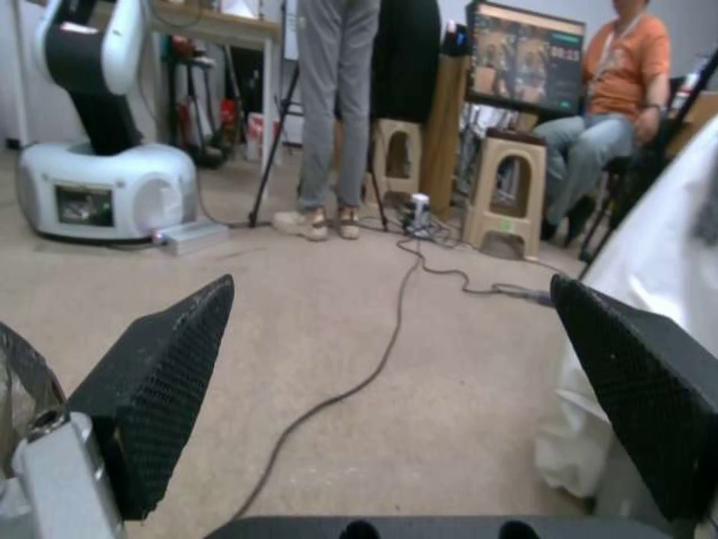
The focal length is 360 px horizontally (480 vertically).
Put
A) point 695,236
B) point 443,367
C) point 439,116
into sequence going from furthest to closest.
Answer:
point 439,116
point 443,367
point 695,236

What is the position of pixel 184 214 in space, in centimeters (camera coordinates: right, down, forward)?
(-63.3, -14.7, 128.5)

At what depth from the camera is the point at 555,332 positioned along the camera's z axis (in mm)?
1143

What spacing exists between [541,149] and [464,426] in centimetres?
114.1

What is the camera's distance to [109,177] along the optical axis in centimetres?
110.2

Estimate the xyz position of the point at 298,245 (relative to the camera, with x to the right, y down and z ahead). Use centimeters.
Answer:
(-25.0, -7.0, 142.4)

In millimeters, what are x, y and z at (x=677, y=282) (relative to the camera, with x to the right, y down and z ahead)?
(388, 12, 447)

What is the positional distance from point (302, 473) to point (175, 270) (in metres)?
0.735

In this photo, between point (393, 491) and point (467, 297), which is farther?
point (467, 297)

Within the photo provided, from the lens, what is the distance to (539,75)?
5.141 ft

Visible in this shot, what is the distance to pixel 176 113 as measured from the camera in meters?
2.070

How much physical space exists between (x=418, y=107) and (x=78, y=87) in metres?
1.427

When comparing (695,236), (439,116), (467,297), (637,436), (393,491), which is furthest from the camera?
(439,116)

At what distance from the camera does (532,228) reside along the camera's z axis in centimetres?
164.7

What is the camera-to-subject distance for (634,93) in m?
1.642

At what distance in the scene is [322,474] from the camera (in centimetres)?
61.6

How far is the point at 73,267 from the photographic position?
1034 millimetres

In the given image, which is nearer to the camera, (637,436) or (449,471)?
(637,436)

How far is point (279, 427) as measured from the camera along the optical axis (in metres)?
0.684

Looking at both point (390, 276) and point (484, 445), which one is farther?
point (390, 276)

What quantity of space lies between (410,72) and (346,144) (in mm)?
577

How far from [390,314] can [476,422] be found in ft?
1.275

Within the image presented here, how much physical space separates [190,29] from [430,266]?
1.296 metres
